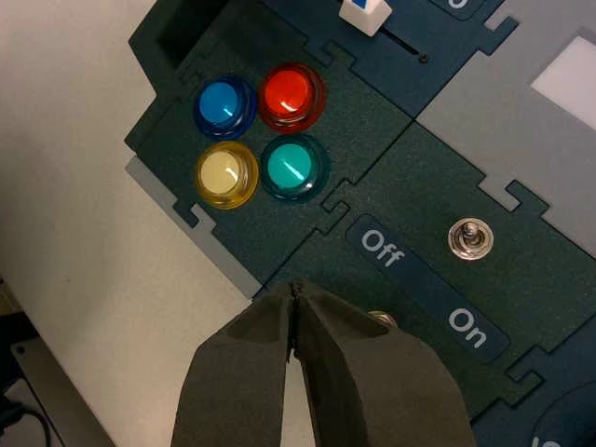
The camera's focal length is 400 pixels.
At what distance from the camera does the surface at column 76, row 139 appear?
a. 0.19 m
b. 0.31 m

b.

which one is more distant the surface at column 565, row 68 or the surface at column 90, row 201
a. the surface at column 90, row 201
b. the surface at column 565, row 68

a.

what is distance of the surface at column 262, row 208 to the camera
a. 0.27 m
b. 0.19 m

b.

